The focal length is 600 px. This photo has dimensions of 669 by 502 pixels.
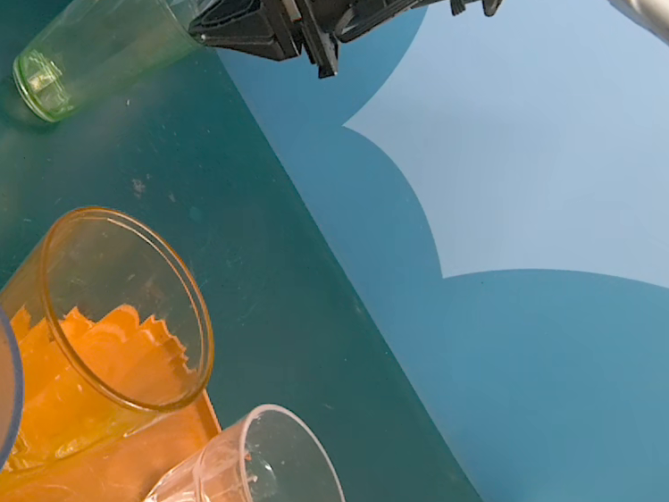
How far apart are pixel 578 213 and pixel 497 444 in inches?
9.92

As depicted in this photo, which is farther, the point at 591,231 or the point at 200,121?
the point at 591,231

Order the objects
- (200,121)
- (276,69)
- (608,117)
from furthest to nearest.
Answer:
(276,69), (608,117), (200,121)

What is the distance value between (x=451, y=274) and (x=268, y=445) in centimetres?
45.2

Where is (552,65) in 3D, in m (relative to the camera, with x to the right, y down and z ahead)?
(0.215, -0.185, 0.722)

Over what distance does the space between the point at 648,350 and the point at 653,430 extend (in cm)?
7.3

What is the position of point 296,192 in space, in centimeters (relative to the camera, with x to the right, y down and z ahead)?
(-5.3, -6.4, 74.2)

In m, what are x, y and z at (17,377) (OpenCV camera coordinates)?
(-0.092, 0.036, 0.161)

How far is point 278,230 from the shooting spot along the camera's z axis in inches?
25.93

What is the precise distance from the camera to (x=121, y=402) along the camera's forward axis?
0.644 ft

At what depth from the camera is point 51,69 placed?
417mm

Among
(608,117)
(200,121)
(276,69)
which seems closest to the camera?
(200,121)

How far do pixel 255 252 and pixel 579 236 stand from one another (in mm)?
347

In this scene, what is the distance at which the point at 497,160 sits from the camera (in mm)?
747

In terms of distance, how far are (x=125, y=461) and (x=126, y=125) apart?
290mm

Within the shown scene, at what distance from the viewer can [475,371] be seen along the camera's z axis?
76.9 cm

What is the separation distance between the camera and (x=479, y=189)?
2.475 feet

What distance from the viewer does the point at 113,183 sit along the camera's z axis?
0.463m

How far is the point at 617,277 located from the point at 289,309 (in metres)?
0.342

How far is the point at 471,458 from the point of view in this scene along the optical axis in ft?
2.555

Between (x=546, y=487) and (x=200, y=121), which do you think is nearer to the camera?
(x=200, y=121)

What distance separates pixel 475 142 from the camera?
75.0 cm

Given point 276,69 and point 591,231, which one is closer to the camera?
point 591,231
